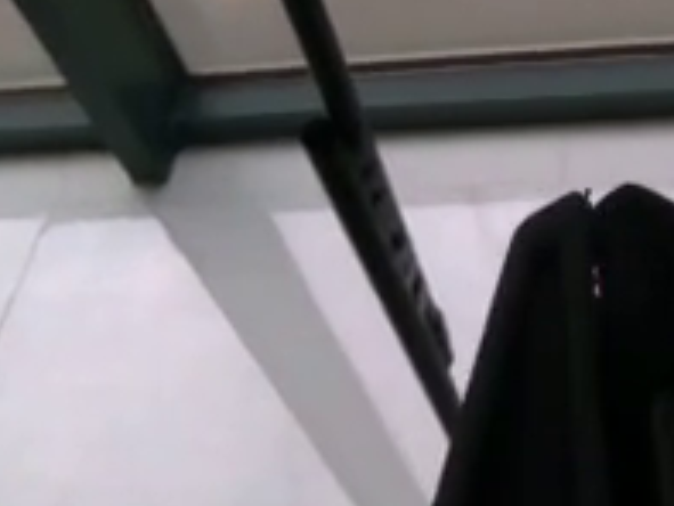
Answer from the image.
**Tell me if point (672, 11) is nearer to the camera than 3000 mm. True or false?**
True.

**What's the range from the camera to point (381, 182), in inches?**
27.5 in.

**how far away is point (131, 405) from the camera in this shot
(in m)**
1.448 m.

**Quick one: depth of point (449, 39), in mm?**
1552 mm.

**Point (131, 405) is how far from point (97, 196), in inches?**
14.2 in.

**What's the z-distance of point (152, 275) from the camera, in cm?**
155.9 cm.

